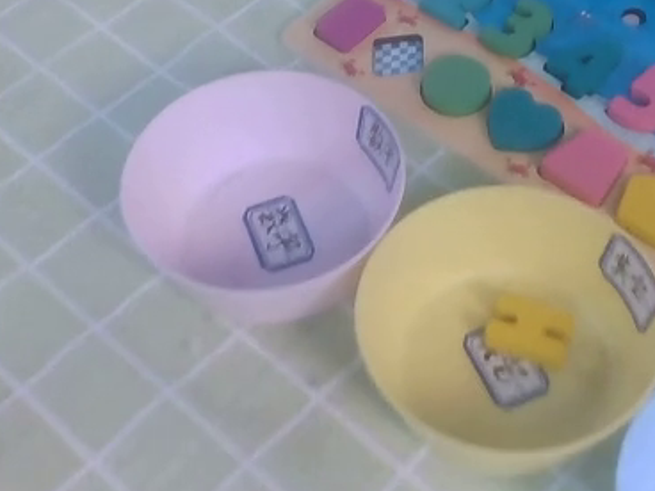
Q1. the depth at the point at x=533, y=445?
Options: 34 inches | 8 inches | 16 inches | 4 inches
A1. 16 inches

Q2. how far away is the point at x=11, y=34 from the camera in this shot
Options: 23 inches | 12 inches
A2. 23 inches

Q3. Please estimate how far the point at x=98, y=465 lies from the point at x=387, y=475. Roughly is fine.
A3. 4 inches

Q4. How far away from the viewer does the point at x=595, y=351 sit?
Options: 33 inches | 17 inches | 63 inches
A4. 17 inches

